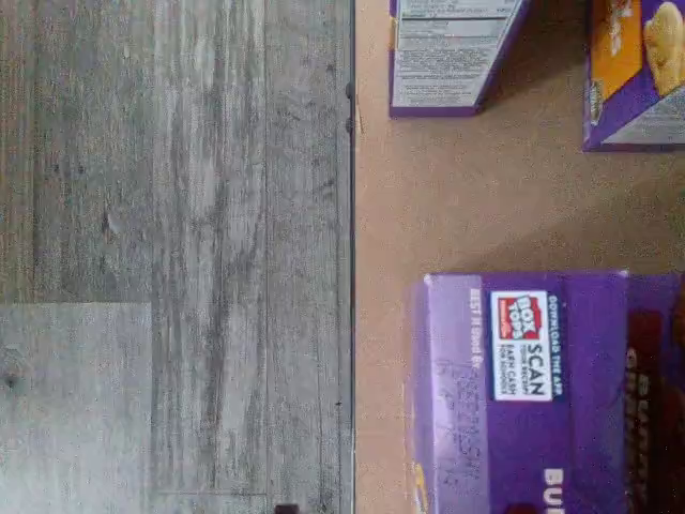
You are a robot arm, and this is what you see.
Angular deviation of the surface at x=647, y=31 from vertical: 1°
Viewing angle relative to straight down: 6°
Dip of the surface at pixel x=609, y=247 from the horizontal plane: 0°
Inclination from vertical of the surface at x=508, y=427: 85°
